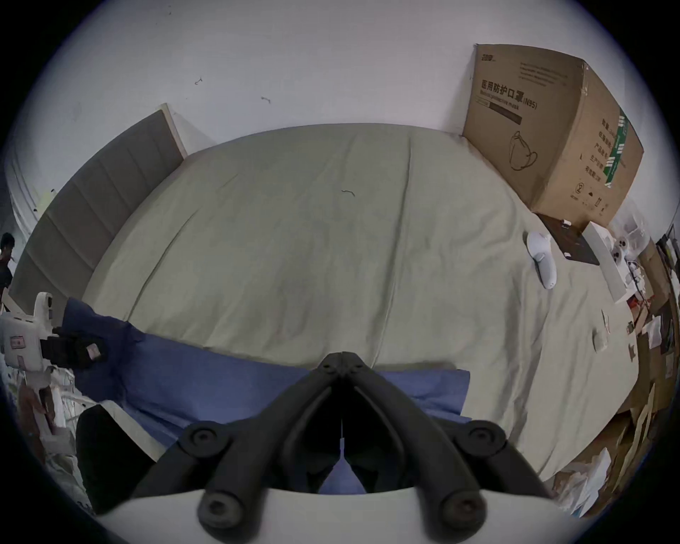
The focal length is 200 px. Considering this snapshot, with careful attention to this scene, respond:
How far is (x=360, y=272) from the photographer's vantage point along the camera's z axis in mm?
284

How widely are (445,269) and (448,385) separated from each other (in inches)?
6.67

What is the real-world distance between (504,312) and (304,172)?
1.679 feet

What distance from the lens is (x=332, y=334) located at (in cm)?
23.7

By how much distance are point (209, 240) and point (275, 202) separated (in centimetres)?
15.8

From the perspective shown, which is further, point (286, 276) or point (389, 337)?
point (286, 276)

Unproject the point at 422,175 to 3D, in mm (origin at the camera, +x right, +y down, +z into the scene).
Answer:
(205, -240, 435)

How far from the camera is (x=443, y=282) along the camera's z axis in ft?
0.874

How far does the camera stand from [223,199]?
43.1 cm

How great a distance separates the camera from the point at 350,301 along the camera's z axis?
0.260 metres

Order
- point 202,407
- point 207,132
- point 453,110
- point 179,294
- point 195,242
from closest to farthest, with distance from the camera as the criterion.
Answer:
point 202,407
point 179,294
point 195,242
point 453,110
point 207,132

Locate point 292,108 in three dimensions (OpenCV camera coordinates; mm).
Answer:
(-214, -745, 698)

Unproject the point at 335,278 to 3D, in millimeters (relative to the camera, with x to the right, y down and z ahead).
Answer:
(-6, 9, 281)

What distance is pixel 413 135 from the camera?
2.067ft

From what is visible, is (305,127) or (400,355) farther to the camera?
(305,127)

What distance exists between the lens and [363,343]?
0.228m

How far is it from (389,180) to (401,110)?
591mm

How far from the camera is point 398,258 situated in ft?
0.964

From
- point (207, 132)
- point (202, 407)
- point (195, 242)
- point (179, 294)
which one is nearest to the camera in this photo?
point (202, 407)

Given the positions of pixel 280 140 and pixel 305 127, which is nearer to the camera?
pixel 280 140

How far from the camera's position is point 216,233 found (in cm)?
35.7

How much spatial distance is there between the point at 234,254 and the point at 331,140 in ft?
1.747

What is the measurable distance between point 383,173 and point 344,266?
29.2cm
